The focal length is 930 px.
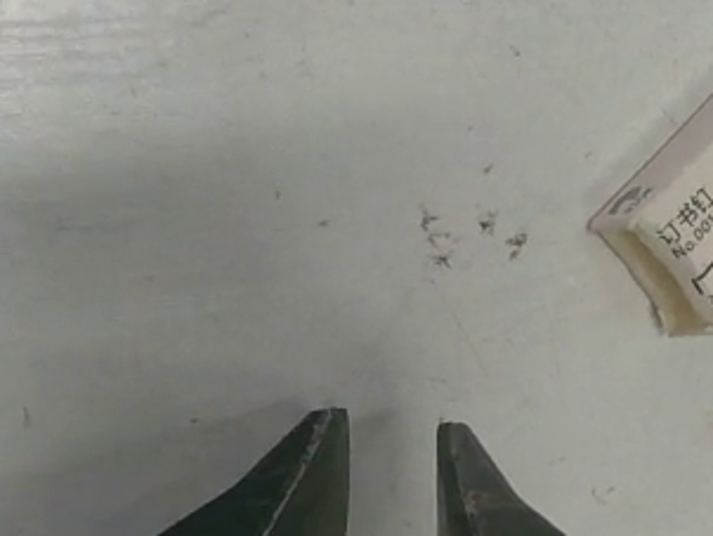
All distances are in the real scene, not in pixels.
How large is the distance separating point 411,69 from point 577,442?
0.265ft

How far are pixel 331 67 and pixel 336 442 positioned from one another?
0.202ft

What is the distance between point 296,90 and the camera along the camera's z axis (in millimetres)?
155

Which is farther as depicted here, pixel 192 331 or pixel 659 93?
pixel 659 93

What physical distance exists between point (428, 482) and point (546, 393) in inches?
1.16

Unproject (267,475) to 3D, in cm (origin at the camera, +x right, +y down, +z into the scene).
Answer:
(-1.1, 2.5, 11.2)

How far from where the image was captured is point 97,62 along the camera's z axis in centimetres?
14.4

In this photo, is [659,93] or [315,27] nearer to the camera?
[315,27]

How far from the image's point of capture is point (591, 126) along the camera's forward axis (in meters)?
0.176

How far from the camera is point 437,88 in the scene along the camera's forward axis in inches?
6.47

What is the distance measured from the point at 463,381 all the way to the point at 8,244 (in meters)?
0.082

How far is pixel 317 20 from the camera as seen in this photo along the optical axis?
15.5cm

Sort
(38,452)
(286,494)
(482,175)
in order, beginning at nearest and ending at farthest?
(286,494), (38,452), (482,175)

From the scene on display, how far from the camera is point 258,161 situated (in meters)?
0.155

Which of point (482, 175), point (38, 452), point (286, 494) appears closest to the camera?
point (286, 494)

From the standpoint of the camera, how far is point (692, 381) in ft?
0.633

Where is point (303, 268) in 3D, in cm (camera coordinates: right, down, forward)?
(-0.9, 0.0, 15.9)

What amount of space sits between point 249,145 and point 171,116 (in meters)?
0.013

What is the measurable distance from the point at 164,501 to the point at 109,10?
78mm

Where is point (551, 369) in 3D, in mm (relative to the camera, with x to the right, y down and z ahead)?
(38, 20, 180)

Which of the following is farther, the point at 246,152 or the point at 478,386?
the point at 478,386

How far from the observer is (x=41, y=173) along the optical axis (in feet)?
0.470

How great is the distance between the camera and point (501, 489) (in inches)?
4.17
